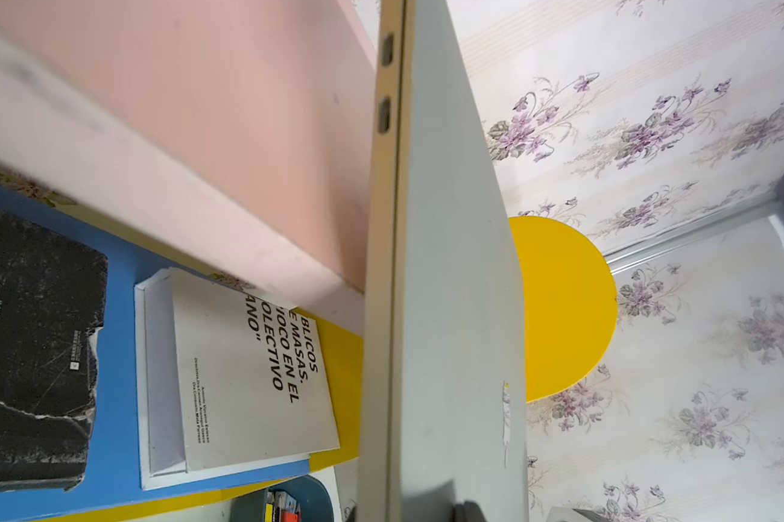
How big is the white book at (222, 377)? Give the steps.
Real span ≈ 16.0 cm
Endpoints: (204, 279), (241, 471)
Span in pixels = sqrt((241 - 204)^2 + (471 - 279)^2) = 196 px
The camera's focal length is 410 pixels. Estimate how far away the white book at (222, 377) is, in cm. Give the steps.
Depth = focal length * real span / span in pixels = 410 * 16.0 / 196 = 33.5 cm
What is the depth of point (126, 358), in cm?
31.8
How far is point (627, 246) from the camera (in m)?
0.817
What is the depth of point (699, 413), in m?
0.734
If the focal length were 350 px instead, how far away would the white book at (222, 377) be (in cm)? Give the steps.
Depth = focal length * real span / span in pixels = 350 * 16.0 / 196 = 28.6 cm
